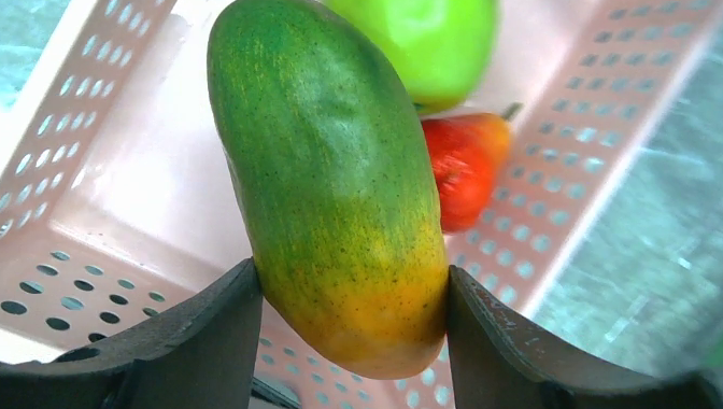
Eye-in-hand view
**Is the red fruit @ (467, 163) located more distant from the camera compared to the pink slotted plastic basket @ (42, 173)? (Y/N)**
Y

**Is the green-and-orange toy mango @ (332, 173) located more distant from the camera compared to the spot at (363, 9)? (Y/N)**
N

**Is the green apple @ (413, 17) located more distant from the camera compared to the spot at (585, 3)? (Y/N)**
N

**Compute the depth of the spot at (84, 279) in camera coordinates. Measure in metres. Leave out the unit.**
0.207

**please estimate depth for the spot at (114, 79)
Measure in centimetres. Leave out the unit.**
19.7

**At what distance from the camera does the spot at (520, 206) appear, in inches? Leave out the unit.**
9.9

